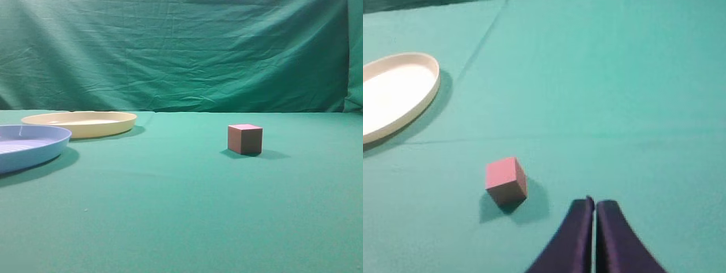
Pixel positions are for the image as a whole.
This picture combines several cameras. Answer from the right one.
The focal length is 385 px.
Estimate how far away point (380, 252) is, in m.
0.370
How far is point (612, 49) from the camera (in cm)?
52.8
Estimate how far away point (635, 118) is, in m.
0.420
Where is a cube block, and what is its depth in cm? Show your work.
Position in the image: (506, 180)
Edges: (498, 160), (515, 209)
Span in pixels = sqrt((515 - 498)**2 + (209 - 160)**2) = 52 px
True span ~ 4.9 cm
Depth = focal length * true span / span in pixels = 385 * 4.9 / 52 = 36.3 cm
